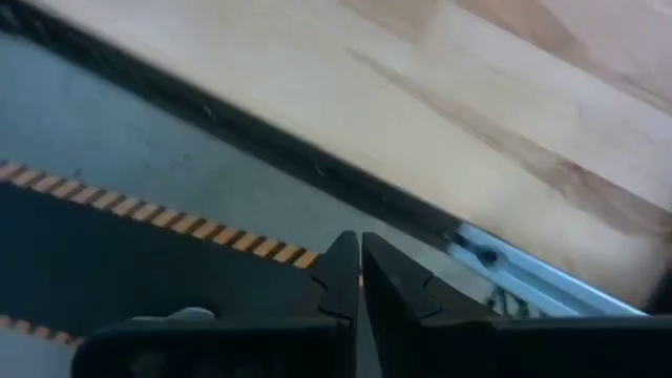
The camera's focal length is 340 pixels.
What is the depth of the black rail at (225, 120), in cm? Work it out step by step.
True span ≈ 1.8 cm
Endpoints: (218, 136), (233, 106)
Apparent span = √((233 − 218)² + (136 − 106)²) = 34 px
Distance = focal length × true span ÷ apparent span = 340 × 1.8 ÷ 34 = 18.0 cm
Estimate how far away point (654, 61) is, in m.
0.173
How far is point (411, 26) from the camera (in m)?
0.175
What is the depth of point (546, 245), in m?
0.181
